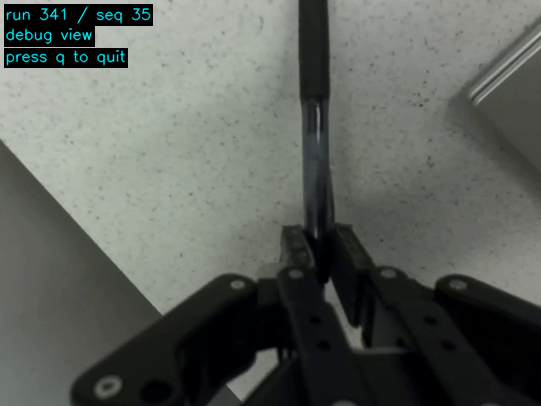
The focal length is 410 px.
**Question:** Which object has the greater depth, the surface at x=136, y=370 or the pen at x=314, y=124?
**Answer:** The pen at x=314, y=124 is the farther one.

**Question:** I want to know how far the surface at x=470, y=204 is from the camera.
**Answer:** Roughly 21.8 cm.

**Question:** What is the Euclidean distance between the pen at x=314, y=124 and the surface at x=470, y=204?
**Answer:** It's about 10.3 cm.

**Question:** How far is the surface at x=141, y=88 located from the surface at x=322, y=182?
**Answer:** They're about 9.3 cm apart.

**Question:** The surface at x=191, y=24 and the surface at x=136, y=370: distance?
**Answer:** Straight line: 14.2 cm.

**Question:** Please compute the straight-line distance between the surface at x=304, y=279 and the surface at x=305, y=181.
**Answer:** Close to 5.5 cm.

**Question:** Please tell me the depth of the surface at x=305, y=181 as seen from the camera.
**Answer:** 17.0 cm or so.

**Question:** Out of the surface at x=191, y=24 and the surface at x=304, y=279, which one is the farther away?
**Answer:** The surface at x=191, y=24 is the more distant one.

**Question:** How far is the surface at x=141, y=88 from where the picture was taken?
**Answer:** The camera is 18.7 cm from the surface at x=141, y=88.

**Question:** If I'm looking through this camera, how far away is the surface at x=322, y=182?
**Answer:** I'd say 16.7 cm.

